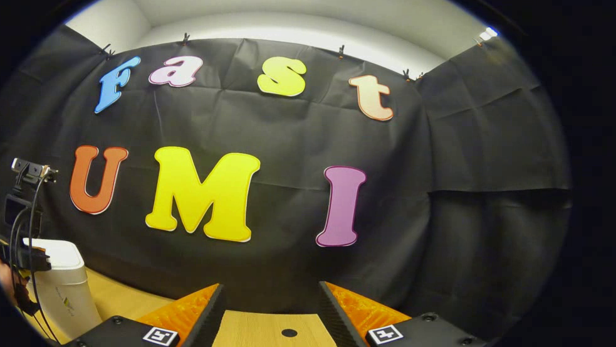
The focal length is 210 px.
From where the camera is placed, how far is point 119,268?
396mm

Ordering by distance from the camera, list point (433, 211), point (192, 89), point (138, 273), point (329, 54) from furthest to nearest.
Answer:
1. point (329, 54)
2. point (433, 211)
3. point (192, 89)
4. point (138, 273)

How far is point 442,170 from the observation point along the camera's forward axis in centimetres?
73.4

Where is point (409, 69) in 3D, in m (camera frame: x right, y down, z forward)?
(0.720, -0.809, 1.050)

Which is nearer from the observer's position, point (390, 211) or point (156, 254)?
point (156, 254)

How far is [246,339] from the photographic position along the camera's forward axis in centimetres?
38.2

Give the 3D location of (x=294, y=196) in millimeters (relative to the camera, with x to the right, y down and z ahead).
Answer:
(-40, 81, 615)

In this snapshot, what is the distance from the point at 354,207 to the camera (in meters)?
0.66

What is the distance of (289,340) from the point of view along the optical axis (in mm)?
421

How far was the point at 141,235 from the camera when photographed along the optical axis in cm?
45.6

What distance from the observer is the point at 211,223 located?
20.92 inches

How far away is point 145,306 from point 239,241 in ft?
1.54

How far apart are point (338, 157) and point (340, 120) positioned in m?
0.18

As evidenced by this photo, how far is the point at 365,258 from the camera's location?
2.113 feet

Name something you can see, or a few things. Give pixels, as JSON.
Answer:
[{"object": "white plastic desktop bin", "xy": [65, 285]}]

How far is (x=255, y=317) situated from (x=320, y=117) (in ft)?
2.91

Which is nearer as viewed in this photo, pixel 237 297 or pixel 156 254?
pixel 156 254

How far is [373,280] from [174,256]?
717 millimetres
